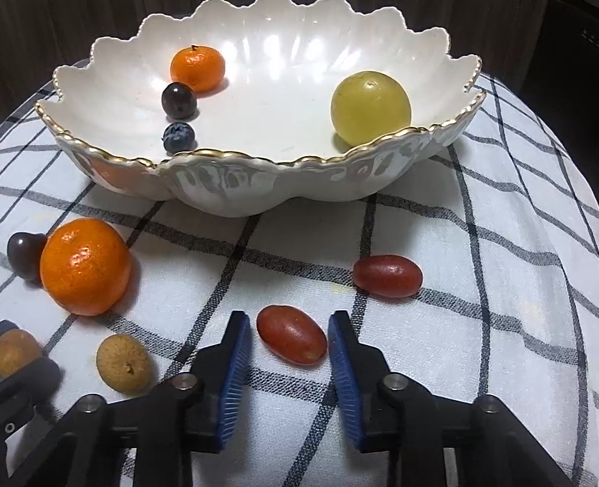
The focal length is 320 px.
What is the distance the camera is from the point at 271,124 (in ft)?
0.680

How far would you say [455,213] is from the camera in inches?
6.57

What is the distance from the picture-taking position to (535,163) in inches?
7.75

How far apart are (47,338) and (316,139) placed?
19.0 centimetres

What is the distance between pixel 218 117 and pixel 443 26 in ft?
2.205

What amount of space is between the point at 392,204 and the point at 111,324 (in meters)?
0.153

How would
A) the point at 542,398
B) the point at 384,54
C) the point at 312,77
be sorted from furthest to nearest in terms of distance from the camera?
the point at 312,77 > the point at 384,54 > the point at 542,398

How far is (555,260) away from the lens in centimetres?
13.4

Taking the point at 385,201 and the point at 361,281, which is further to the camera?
the point at 385,201

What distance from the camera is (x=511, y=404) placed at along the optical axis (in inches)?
3.97

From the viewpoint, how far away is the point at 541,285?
0.132m

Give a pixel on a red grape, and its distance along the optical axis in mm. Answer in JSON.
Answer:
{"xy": [292, 335], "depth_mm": 114}

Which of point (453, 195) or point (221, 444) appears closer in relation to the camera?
point (221, 444)

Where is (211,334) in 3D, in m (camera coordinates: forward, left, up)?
(0.126, 0.036, -0.037)

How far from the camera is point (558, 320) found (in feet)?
0.382

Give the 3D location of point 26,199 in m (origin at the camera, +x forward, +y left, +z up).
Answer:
(0.170, 0.196, 0.030)

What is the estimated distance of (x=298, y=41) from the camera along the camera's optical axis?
265 millimetres

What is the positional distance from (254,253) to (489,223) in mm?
130
